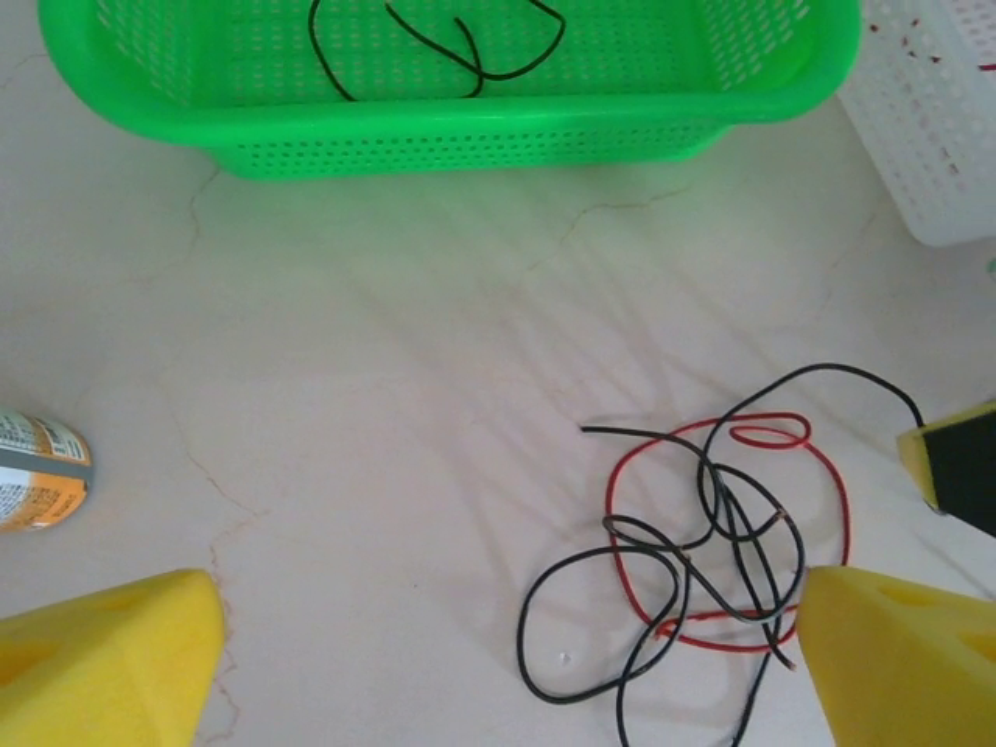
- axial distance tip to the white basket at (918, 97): 30 cm
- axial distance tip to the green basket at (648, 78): 36 cm
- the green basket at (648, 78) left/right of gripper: right
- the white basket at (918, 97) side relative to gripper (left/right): right
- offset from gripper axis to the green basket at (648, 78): right 9 cm; up 7 cm
